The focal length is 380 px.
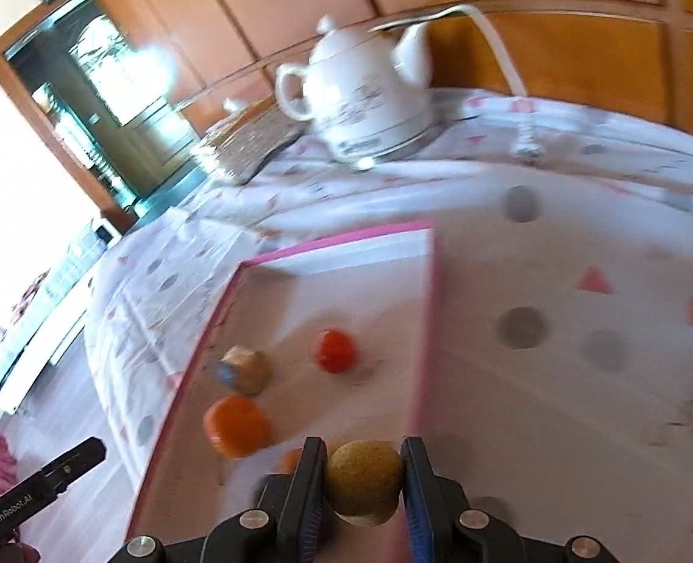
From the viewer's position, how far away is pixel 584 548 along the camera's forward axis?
50 millimetres

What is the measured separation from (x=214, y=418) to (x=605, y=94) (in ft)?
1.57

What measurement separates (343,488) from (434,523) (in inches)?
1.35

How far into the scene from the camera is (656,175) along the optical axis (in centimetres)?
24.8

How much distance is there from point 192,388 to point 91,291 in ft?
1.60

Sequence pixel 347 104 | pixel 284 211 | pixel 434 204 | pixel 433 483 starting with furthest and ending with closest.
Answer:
1. pixel 284 211
2. pixel 347 104
3. pixel 434 204
4. pixel 433 483

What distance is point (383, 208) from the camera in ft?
1.17

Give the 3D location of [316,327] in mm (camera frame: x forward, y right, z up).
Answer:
(287, -23, -35)

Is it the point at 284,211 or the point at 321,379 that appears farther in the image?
the point at 284,211

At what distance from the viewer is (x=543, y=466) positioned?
15.3 cm

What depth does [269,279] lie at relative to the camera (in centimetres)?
35.4

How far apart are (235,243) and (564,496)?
43.0cm

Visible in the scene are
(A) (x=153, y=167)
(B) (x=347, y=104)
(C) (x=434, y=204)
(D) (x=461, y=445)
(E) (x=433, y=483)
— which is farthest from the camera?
(A) (x=153, y=167)

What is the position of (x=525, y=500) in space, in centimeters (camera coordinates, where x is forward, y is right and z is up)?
(14.5, 8.9, -10.4)

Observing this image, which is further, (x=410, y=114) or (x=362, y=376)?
(x=410, y=114)

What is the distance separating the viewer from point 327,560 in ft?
0.52

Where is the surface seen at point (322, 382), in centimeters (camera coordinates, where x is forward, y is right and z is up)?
(24.7, -1.7, -6.8)

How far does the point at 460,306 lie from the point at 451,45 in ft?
1.24

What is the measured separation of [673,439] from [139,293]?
636 mm

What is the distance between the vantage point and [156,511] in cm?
21.2

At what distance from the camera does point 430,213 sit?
0.33 meters

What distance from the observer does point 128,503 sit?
0.94 meters

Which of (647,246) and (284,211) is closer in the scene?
(647,246)
